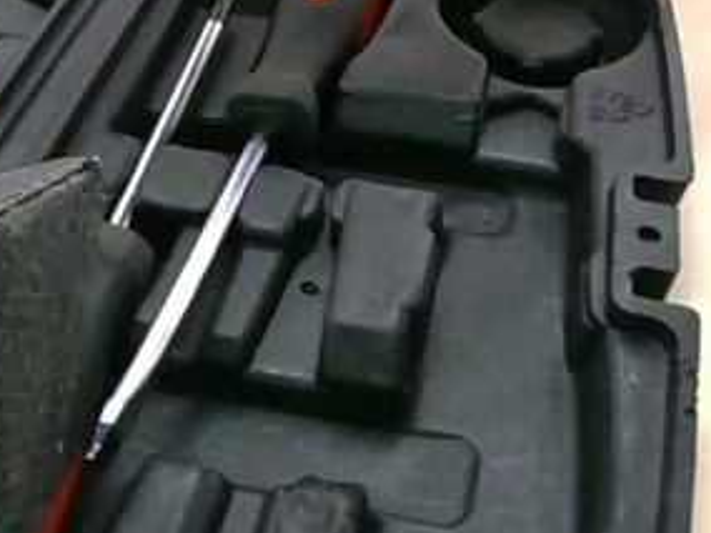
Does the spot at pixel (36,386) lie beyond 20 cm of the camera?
Nope
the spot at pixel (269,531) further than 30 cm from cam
Nope
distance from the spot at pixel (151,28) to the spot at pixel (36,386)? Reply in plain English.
~19.0 cm
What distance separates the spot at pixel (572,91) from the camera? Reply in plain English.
Approximately 24.2 cm.
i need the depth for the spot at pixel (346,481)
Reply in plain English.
I'd estimate 19.5 cm.
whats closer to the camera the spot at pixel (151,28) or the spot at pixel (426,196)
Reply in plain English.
The spot at pixel (426,196) is closer.
